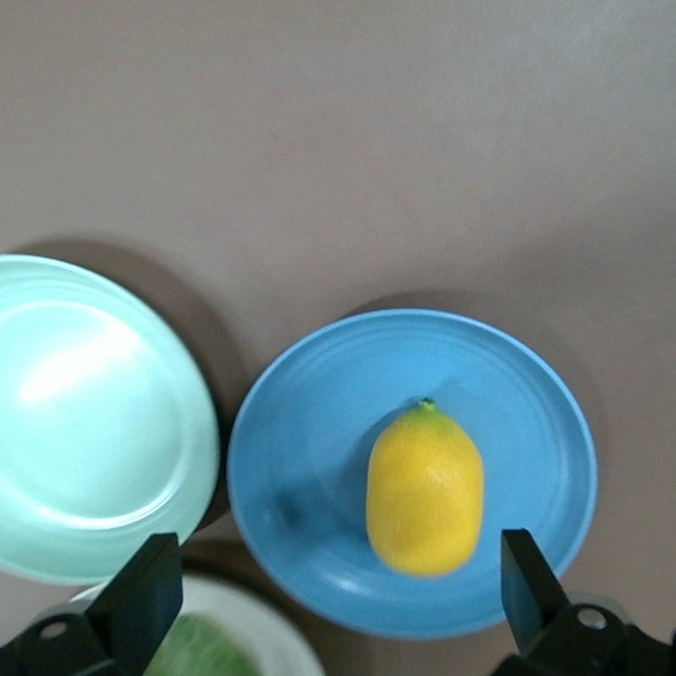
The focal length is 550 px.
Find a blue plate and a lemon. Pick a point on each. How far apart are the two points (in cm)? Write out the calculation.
Blue plate: pixel (313, 416), depth ≈ 31.4 cm
Lemon: pixel (426, 471), depth ≈ 26.4 cm
Gap in the image plane ≈ 6.4 cm
Depth gap = 31.4 - 26.4 = 5.0 cm
Straight-line distance = √(gap in the image plane² + depth gap²) = √(6.4² + 5.0²) = 8.1 cm
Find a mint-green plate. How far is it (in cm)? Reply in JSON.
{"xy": [72, 435], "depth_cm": 32.7}
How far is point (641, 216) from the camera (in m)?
0.279
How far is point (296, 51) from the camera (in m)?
0.272
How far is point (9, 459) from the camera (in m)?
0.332
